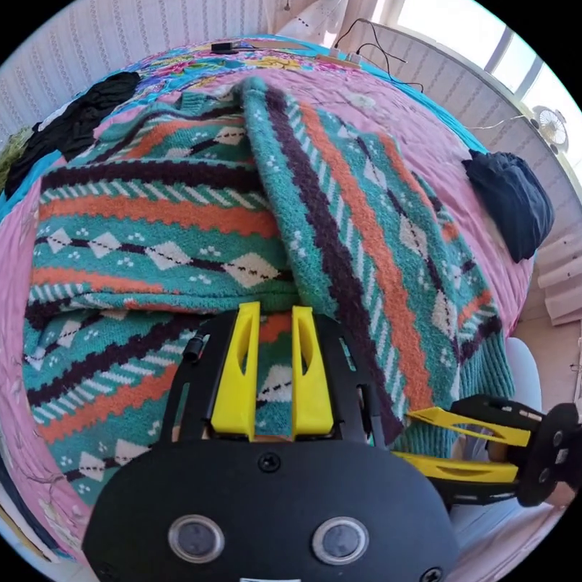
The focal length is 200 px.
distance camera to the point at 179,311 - 0.14 meters
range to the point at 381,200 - 0.19 meters
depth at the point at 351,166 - 0.19 meters
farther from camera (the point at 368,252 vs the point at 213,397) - the point at 368,252
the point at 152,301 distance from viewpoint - 0.14 meters
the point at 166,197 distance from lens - 0.17 meters
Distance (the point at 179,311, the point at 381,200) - 0.21 meters
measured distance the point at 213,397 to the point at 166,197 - 0.20 meters
